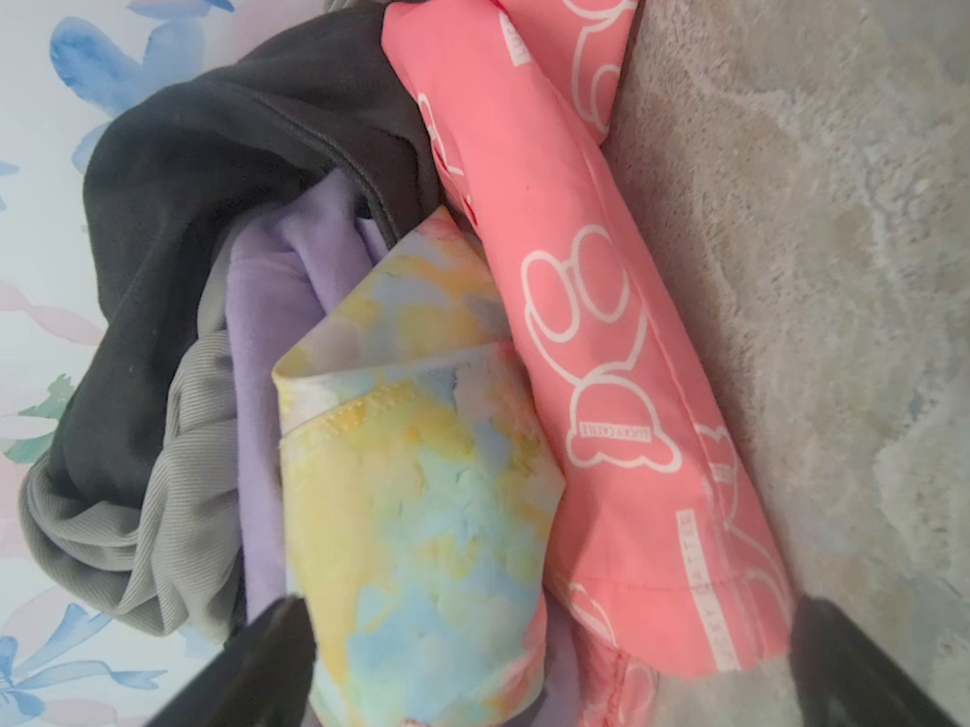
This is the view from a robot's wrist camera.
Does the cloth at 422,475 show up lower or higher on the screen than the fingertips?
higher
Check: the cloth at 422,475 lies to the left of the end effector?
yes
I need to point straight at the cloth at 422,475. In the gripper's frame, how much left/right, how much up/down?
left 3.2 centimeters and down 2.2 centimeters
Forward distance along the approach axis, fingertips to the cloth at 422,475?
about 5.7 centimeters
